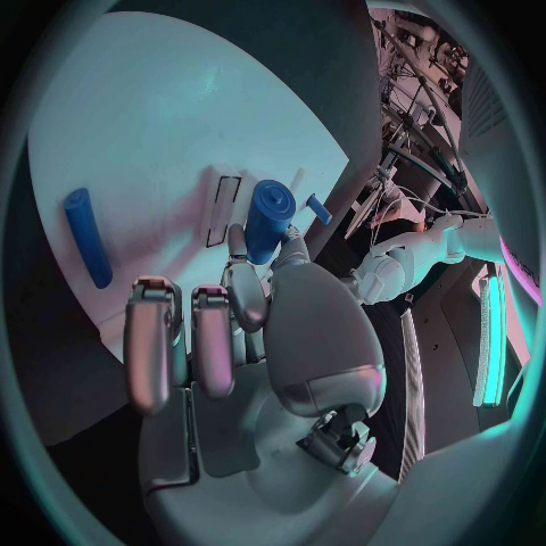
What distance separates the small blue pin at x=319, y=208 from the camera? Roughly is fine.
Around 22 cm.

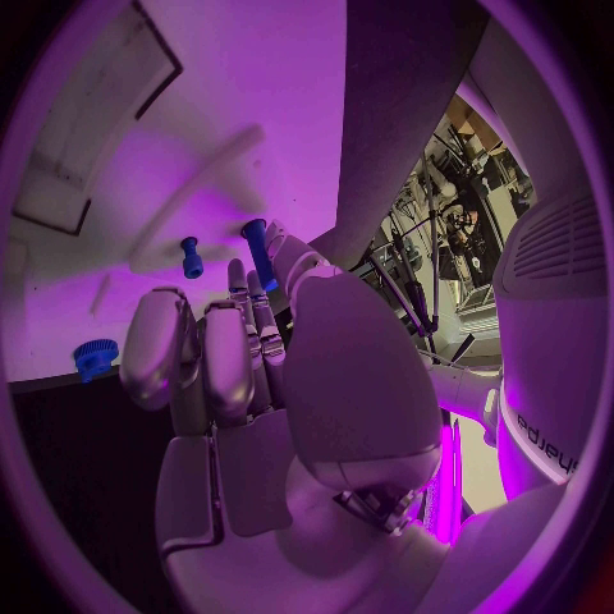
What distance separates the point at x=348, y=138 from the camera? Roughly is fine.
Around 10 cm.

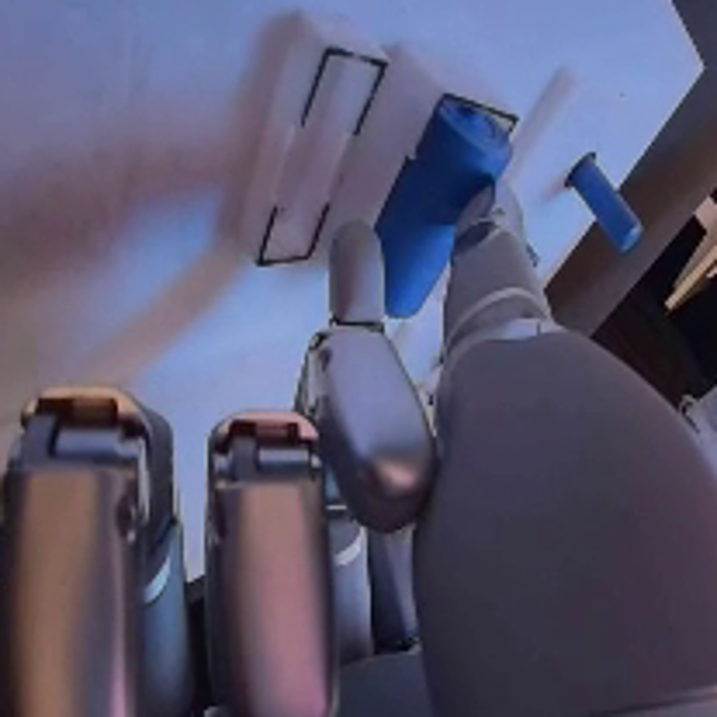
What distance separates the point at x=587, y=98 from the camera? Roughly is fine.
Around 18 cm.

